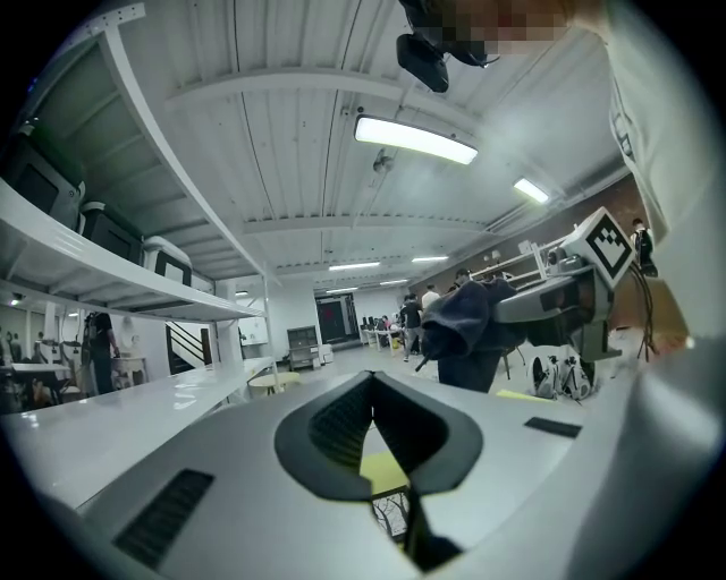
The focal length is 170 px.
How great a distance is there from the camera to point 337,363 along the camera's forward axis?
4642 millimetres

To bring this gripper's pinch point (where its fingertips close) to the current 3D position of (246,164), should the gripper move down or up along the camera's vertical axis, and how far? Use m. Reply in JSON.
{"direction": "up", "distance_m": 1.308}

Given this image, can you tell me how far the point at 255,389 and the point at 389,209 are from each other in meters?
3.058

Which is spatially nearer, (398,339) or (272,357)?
(272,357)

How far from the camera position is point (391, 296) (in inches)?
219.72

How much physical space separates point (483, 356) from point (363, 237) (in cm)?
338.2

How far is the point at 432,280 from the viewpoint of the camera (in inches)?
210.54

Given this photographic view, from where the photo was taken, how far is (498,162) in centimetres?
162.7

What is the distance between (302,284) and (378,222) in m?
3.404

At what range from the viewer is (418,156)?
5.345 feet

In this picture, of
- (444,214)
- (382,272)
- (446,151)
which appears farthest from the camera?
(382,272)

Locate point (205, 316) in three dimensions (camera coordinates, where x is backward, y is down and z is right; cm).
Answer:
(-100.3, 20.9, -117.9)

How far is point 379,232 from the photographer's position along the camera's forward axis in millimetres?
3285

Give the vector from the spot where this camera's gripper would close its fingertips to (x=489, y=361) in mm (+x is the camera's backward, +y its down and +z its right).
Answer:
(-66, 39, 150)

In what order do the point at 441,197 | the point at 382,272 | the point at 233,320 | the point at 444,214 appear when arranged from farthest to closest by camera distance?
the point at 382,272 > the point at 444,214 > the point at 441,197 > the point at 233,320

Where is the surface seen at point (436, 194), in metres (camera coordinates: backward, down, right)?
(-2.344, -1.475, 1.127)

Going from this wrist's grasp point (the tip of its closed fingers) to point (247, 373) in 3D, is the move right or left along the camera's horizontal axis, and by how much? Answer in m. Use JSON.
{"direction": "left", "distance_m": 0.723}

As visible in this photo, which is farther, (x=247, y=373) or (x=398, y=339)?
(x=398, y=339)

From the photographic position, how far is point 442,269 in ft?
16.098

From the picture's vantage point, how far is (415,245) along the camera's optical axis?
4173 mm

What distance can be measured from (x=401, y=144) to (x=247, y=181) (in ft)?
5.378

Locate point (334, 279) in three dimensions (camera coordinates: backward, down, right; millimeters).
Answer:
(-5085, -289, -890)

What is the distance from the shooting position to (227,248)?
0.971m

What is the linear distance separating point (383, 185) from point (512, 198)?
2611 millimetres

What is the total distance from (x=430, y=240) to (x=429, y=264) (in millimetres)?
1243

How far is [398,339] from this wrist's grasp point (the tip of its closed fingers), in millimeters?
5487

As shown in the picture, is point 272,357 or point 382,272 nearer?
point 272,357
